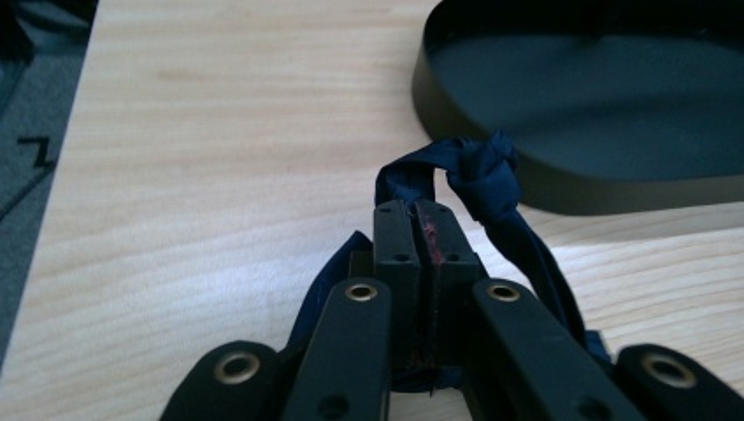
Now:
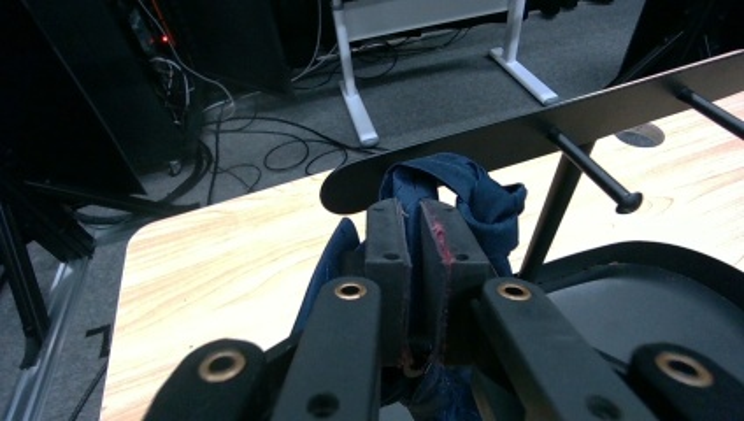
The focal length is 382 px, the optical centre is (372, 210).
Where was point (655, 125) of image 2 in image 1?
out of view
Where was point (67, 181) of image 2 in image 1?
out of view
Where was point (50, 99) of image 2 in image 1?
out of view
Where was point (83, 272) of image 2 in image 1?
[16, 79]
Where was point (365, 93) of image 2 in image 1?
out of view
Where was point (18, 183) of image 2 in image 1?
out of view
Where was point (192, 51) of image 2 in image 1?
out of view
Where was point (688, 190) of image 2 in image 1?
out of view
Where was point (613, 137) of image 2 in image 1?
out of view
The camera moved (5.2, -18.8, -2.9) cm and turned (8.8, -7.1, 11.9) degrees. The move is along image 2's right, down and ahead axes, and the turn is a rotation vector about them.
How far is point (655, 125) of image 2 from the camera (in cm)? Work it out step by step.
In image 1: out of view, so can't triangulate
Estimated depth ≈ 41.4 cm
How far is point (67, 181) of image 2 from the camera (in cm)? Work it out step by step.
In image 1: out of view, so can't triangulate
Estimated depth ≈ 107.8 cm
